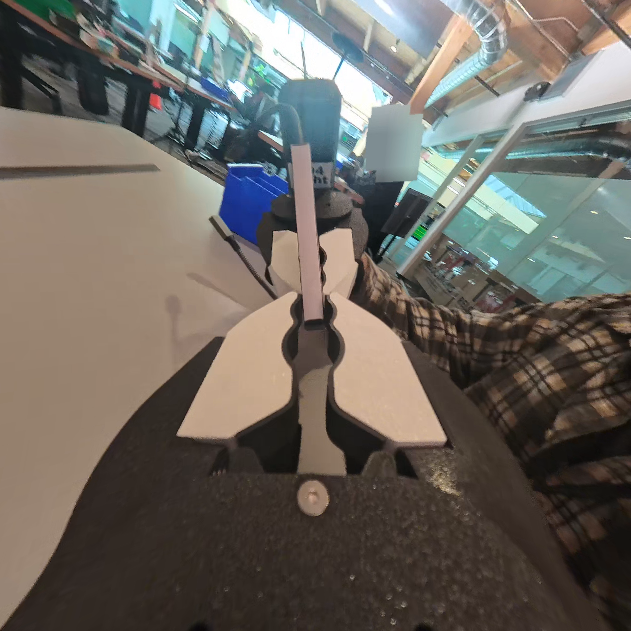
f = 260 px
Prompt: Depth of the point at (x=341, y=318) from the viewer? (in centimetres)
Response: 10.5

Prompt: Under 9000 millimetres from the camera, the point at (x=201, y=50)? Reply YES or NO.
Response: YES.

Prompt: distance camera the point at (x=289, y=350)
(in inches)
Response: 3.7

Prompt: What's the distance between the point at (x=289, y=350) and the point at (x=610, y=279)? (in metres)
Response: 3.340

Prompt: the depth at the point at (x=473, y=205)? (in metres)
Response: 3.830

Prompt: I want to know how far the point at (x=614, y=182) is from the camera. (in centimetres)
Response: 249.3

